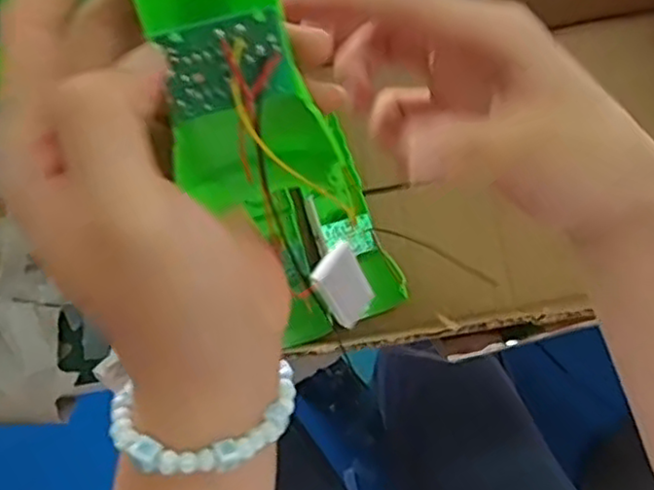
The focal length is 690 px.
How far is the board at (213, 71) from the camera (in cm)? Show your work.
Opposite edges: (168, 83), (293, 53)
Actual size ≈ 3.7 cm
Size in pixels = √((293 − 168)² + (83 − 53)²) = 129 px
Depth = focal length × actual size ÷ size in pixels = 690 × 3.7 ÷ 129 = 19.8 cm
